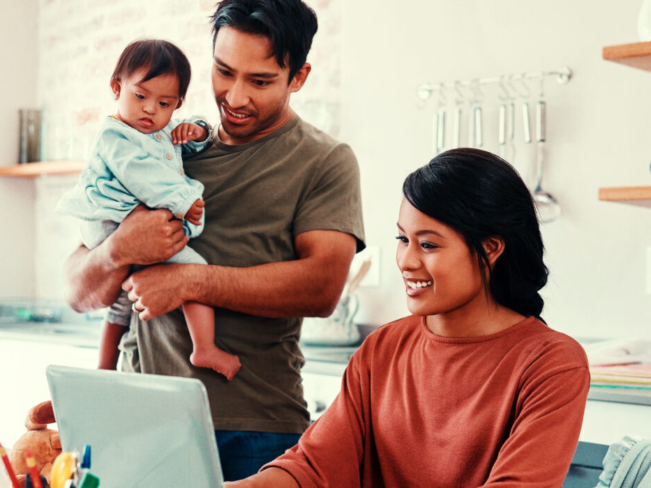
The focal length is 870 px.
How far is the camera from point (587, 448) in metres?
2.04

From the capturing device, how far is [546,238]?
2.66 meters

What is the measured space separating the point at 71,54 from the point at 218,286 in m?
3.13

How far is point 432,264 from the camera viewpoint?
3.95 feet

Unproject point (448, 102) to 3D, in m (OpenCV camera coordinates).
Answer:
(0.40, -0.46, 2.87)

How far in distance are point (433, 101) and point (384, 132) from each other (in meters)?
0.22

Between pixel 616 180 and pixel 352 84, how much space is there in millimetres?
1035

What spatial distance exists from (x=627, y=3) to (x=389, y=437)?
1.79 m

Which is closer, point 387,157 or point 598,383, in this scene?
point 598,383

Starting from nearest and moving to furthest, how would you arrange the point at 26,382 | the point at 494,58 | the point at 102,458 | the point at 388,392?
the point at 102,458 < the point at 388,392 < the point at 494,58 < the point at 26,382

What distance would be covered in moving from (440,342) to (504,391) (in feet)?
0.45

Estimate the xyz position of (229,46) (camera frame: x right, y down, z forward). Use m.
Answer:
(-0.15, -0.31, 1.38)

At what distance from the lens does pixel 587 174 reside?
2582 millimetres

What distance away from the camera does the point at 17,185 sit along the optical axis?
426 cm

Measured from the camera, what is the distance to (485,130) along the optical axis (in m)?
2.81

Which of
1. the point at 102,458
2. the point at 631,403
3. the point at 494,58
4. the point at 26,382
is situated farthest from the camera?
the point at 26,382

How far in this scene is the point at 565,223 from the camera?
2.63 meters

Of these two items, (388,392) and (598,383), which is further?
(598,383)

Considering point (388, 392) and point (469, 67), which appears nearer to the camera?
point (388, 392)

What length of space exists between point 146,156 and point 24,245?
3.03 m

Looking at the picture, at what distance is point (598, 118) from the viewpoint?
2.56 metres

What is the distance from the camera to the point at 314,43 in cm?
321

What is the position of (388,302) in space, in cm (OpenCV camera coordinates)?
(22, 20, 299)
